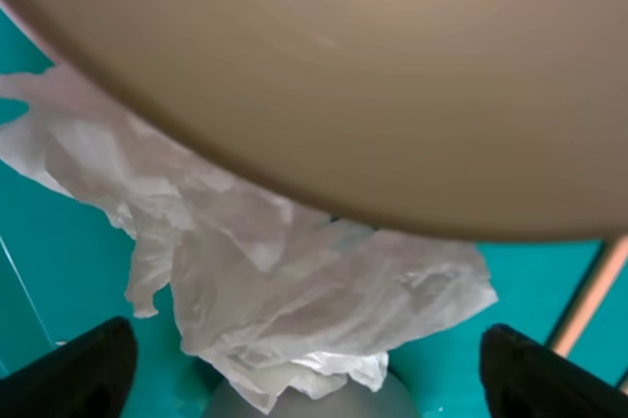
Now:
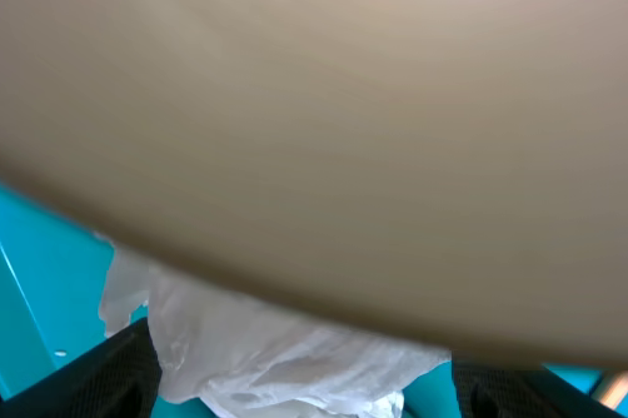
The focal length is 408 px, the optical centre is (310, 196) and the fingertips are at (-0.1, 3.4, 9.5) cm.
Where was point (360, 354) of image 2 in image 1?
[354, 309]
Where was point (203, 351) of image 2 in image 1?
[218, 310]
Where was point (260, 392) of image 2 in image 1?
[268, 349]
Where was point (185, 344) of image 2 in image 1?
[204, 306]
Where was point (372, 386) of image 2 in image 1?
[364, 341]
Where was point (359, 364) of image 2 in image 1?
[353, 319]
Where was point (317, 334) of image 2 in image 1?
[314, 290]
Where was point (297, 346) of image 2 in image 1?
[297, 300]
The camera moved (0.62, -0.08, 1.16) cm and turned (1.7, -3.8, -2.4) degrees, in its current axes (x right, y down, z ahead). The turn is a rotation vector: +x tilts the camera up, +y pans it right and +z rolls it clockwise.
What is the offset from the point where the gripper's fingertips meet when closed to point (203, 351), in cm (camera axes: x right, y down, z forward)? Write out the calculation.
Match in image 1: (218, 310)
Lens distortion: small
With the camera's turn undone = (218, 310) rotated by (-1.7, 3.8, 2.4) degrees = (240, 318)
Disparity in x = 240 − 203 = 37 px
Pixels from centre = 240 − 310 = -70 px
Depth = (focal length × move right − pixels from centre × move ahead) ÷ disparity = (408 × 0.62 − (-70) × 1.16) ÷ 37 = (252.96 − (-81.2)) ÷ 37 = 334.16 ÷ 37 = 9.0 cm
Right of the camera = (x − centre x) × depth ÷ focal length = (203 − 310) × 9.0 ÷ 408 = -2.4 cm
Down from the camera = (y − centre y) × depth ÷ focal length = (351 − 196) × 9.0 ÷ 408 = 3.4 cm
Offset = (right, down, depth) − fingertips = (-2.4, 3.4, 9.0) − (-0.1, 3.4, 9.5) = (-2.3, 0.0, -0.5) cm
Would closing now pinch that exact spot? maybe
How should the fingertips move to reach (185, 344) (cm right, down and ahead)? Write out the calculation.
Match in image 1: (204, 306)
Lens distortion: small
With the camera's turn undone = (204, 306) rotated by (-1.7, 3.8, 2.4) degrees = (227, 313)
Disparity in x = 227 − 185 = 42 px
Pixels from centre = 227 − 310 = -83 px
Depth = (focal length × move right − pixels from centre × move ahead) ÷ disparity = (408 × 0.62 − (-83) × 1.16) ÷ 42 = (252.96 − (-96.28)) ÷ 42 = 349.24 ÷ 42 = 8.3 cm
Right of the camera = (x − centre x) × depth ÷ focal length = (185 − 310) × 8.3 ÷ 408 = -2.5 cm
Down from the camera = (y − centre y) × depth ÷ focal length = (344 − 196) × 8.3 ÷ 408 = 3.0 cm
Offset = (right, down, depth) − fingertips = (-2.5, 3.0, 8.3) − (-0.1, 3.4, 9.5) = (-2.4, -0.4, -1.2) cm
Would closing now pinch that exact spot? maybe
